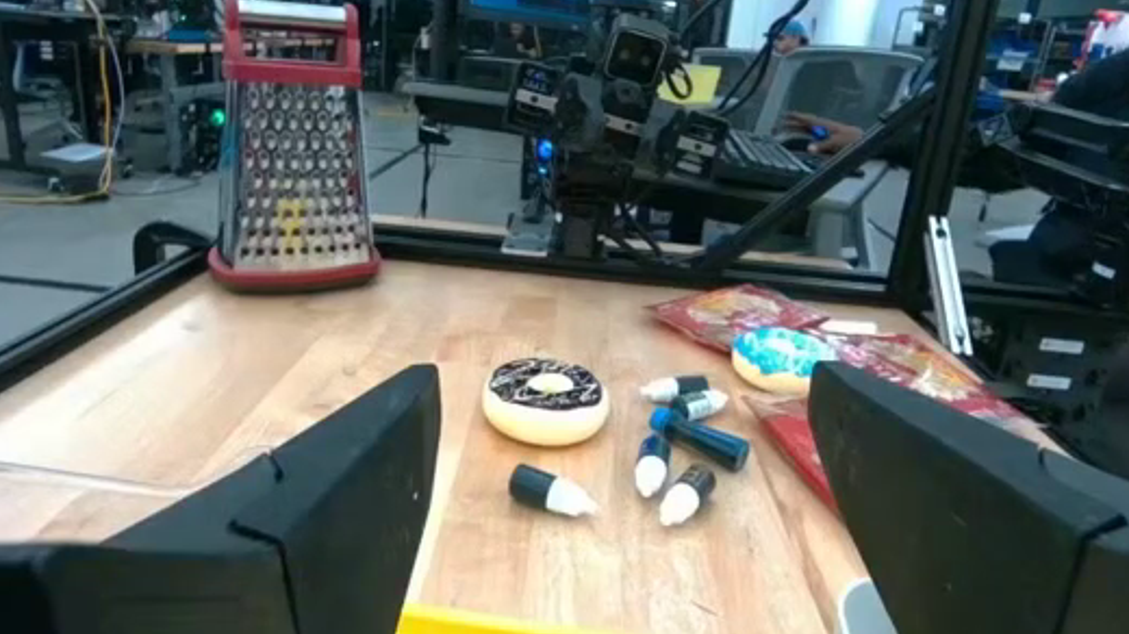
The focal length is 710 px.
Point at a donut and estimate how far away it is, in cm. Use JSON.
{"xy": [543, 396], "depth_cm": 45.0}
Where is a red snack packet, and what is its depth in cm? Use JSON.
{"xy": [717, 313], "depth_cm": 66.4}
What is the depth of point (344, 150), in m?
0.647
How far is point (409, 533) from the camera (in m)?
0.091
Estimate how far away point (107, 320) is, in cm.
55.2
